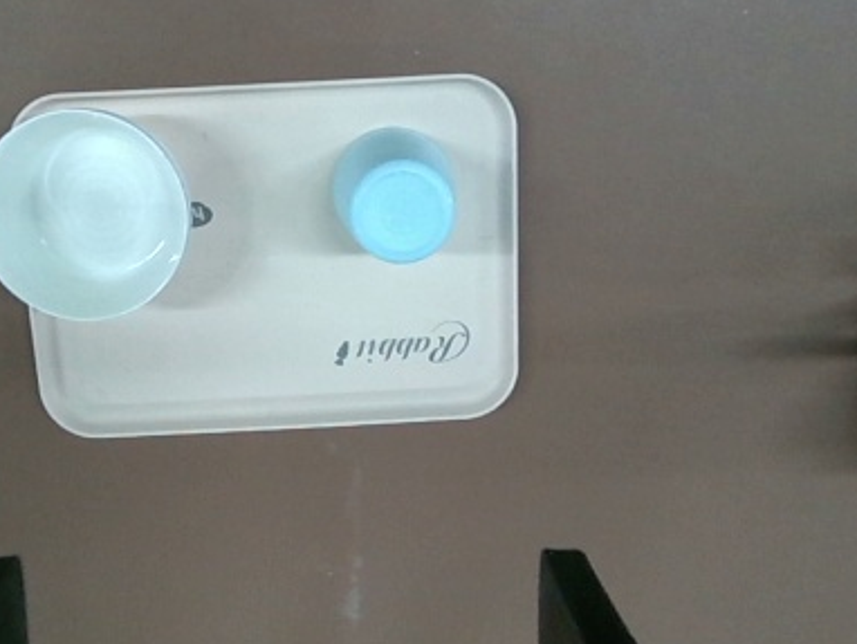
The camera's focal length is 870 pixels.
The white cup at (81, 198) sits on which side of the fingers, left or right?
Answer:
left
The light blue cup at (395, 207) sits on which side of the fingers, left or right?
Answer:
right
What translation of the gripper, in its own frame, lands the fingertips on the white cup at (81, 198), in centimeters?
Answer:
left 15, up 6 and forward 36
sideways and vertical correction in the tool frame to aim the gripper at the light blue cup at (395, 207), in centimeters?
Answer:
right 4 and up 5
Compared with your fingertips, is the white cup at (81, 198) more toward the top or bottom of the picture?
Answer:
top
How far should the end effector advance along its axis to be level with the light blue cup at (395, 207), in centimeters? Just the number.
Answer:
29
